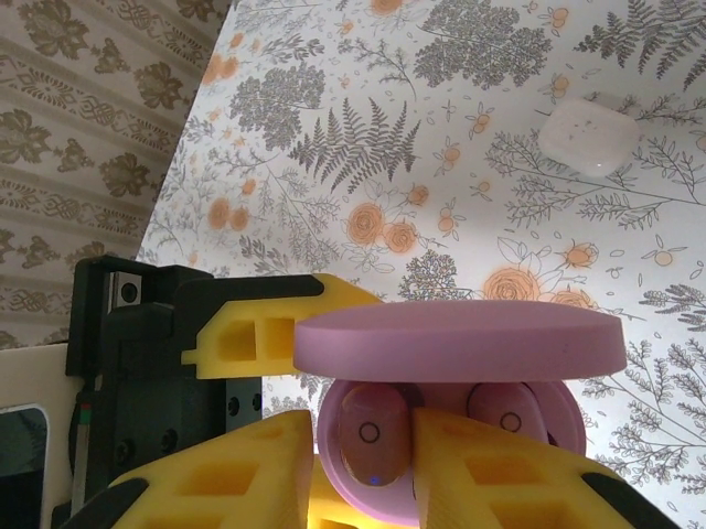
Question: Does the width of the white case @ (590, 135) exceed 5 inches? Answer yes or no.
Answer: No.

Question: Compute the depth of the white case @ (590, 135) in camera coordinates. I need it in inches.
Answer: 11.3 inches.

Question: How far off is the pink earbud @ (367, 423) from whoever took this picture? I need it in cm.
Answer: 8.4 centimeters.

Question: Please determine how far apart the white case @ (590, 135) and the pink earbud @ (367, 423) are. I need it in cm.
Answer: 28.3 centimeters.

